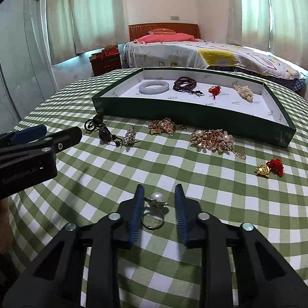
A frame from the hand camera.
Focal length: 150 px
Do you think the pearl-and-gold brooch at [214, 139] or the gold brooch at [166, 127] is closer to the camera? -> The pearl-and-gold brooch.
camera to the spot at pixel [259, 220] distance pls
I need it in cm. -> Roughly 9.5 cm.
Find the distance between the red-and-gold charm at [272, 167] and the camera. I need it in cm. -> Roughly 12.6 cm.
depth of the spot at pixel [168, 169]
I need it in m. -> Roughly 0.149 m.
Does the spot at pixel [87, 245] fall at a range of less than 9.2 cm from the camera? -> Yes.
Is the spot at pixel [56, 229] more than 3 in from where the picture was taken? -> Yes.
